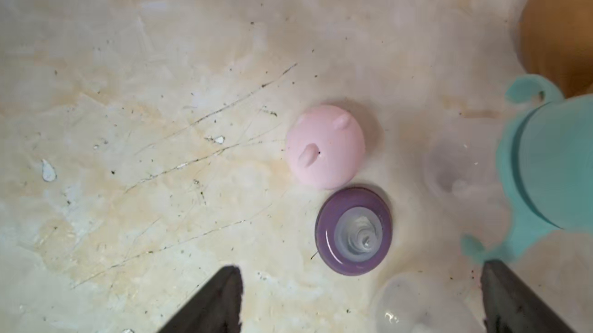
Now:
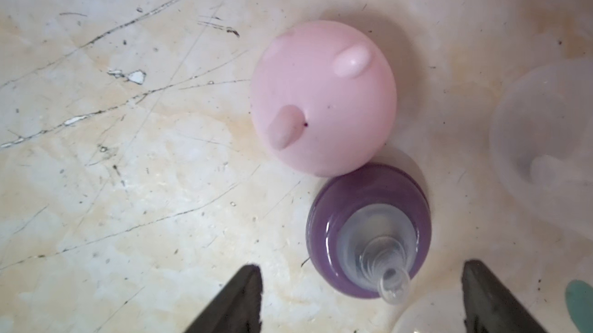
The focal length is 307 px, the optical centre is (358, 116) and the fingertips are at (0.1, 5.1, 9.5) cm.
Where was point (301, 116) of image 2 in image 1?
[317, 148]
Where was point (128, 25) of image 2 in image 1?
[217, 112]
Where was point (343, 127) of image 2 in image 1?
[337, 156]
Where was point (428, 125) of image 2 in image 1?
[387, 164]
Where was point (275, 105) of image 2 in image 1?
[303, 144]
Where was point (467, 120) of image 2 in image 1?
[409, 160]
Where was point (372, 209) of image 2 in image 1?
[356, 211]
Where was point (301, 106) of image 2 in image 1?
[317, 143]
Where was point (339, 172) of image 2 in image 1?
[336, 186]
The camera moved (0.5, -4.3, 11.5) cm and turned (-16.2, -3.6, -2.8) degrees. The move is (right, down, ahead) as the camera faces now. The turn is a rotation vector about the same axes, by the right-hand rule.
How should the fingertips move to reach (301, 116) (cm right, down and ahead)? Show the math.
Same point in image 1: (317, 148)
Lens distortion: small
With the camera's turn undone = (317, 148) rotated by (16.2, 3.6, 2.8) degrees = (337, 59)
Parallax in y = 59 - 116 = -57 px
Pixels from centre = 59 - 116 = -57 px
Depth = (focal length * move down - pixels from centre * move ahead) / parallax = (307 * (-4.3) - (-57) * 11.5) / (-57) = (-1320.1 - (-655.5)) / (-57) = -664.6 / (-57) = 11.7 cm
Right of the camera = (x - centre x) * depth / focal length = (301 - 358) * 11.7 / 307 = -2.2 cm
Down from the camera = (y - centre y) * depth / focal length = (116 - 116) * 11.7 / 307 = 0.0 cm
Offset = (right, down, depth) - fingertips = (-2.2, 0.0, 11.7) - (0.1, 5.1, 9.5) = (-2.3, -5.1, 2.2) cm
Would the fingertips close on that exact spot? no
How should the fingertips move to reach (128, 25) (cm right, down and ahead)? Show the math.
Same point in image 1: (217, 112)
Lens distortion: small
With the camera's turn undone = (217, 112) rotated by (16.2, 3.6, 2.8) degrees = (236, 17)
Parallax in x = 236 - 128 = 108 px
Pixels from centre = 236 - 358 = -122 px
Depth = (focal length * move right - pixels from centre * move ahead) / parallax = (307 * 0.5 - (-122) * 11.5) / 108 = (153.5 - (-1403)) / 108 = 1556.5 / 108 = 14.4 cm
Right of the camera ≈ -10.9 cm
Down from the camera ≈ -4.0 cm
Offset = (right, down, depth) - fingertips = (-10.9, -4.0, 14.4) - (0.1, 5.1, 9.5) = (-11.0, -9.1, 4.9) cm
Would the fingertips close on that exact spot? no
